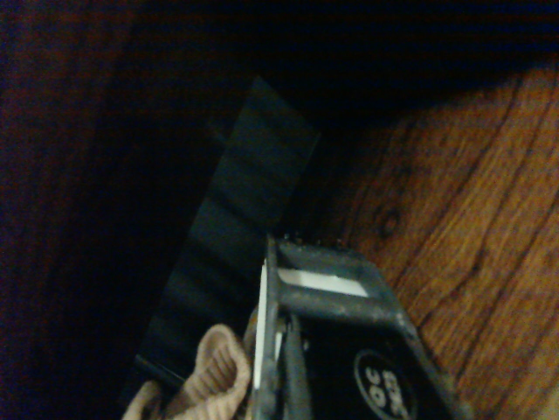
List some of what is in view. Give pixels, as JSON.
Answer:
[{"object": "ribbed beige collar", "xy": [210, 373]}]

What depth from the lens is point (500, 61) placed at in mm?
103

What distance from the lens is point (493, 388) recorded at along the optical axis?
0.063 m
